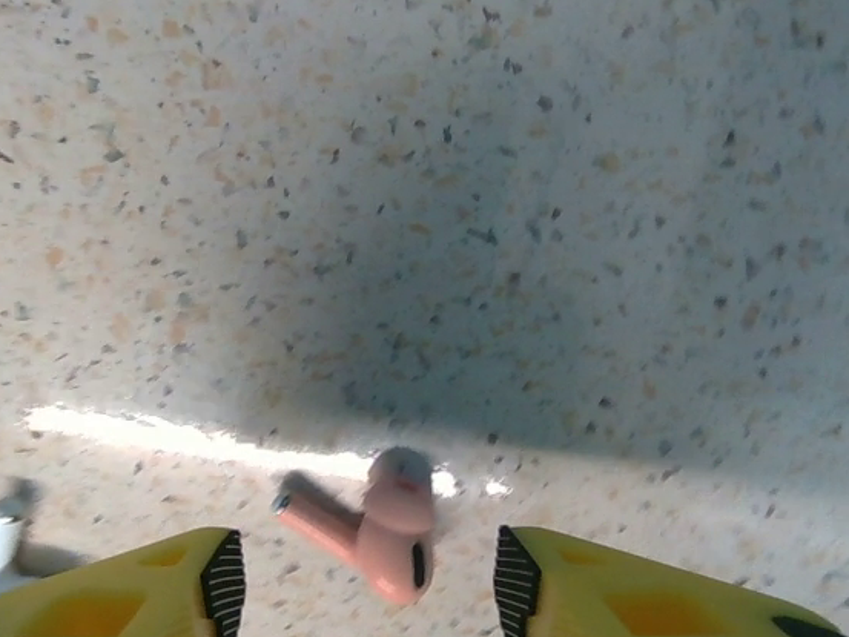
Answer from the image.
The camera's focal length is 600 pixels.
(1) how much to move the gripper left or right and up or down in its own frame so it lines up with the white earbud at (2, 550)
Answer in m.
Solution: Shift 0.077 m left and 0.024 m down.
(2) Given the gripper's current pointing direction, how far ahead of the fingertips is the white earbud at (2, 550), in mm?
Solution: About 23 mm.
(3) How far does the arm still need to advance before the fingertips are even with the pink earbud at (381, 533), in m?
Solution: 0.018 m from the fingertips.
